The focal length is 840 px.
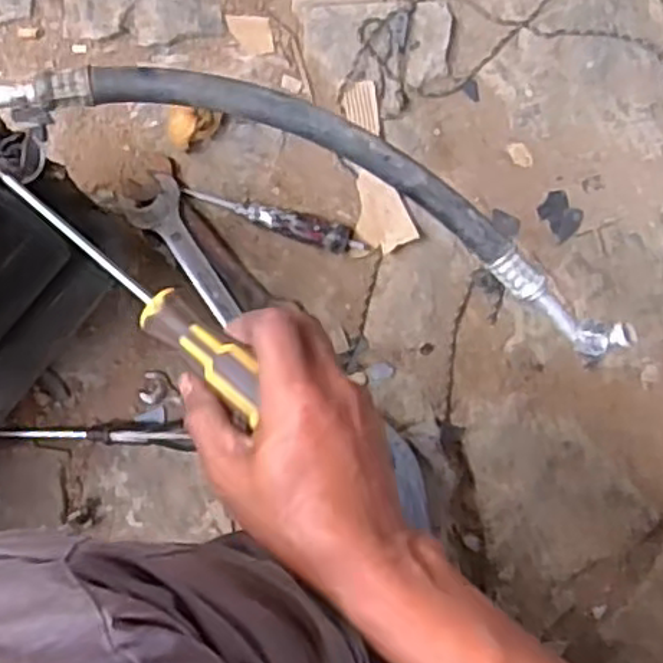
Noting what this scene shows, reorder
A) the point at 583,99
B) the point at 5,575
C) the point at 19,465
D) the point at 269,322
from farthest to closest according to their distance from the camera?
the point at 583,99 → the point at 19,465 → the point at 269,322 → the point at 5,575

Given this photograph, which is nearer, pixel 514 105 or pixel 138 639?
pixel 138 639

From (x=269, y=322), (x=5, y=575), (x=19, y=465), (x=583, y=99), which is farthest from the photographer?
(x=583, y=99)

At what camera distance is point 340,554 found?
0.380 meters

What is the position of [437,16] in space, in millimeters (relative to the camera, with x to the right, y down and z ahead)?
(104, -309, 811)

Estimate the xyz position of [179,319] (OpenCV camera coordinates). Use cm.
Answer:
(-8.1, -0.6, 43.7)

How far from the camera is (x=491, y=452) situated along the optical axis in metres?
0.802

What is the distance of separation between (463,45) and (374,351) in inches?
12.37

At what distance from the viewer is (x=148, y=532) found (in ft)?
2.503

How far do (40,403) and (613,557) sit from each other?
1.774ft

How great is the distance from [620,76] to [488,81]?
0.417 ft

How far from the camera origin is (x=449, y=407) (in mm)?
809

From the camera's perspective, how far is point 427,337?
80.6 cm

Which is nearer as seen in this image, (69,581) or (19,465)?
(69,581)

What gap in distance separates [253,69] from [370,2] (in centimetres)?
13.5

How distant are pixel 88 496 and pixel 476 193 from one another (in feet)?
1.528

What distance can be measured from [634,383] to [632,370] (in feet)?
0.042

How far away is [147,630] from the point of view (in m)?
0.290

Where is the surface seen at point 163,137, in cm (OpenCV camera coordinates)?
(-16.2, -18.7, 78.5)

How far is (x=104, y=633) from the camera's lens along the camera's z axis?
0.276 metres

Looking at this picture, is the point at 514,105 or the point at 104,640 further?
the point at 514,105

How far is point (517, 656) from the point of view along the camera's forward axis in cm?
37.9

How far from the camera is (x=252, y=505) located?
38.7cm
